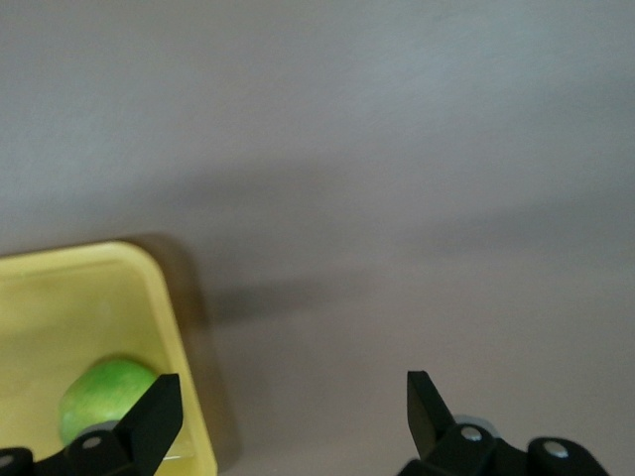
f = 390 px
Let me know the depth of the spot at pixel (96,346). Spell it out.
Thirty-five centimetres
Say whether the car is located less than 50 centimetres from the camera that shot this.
Not found
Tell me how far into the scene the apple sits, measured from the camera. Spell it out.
Thirty-one centimetres
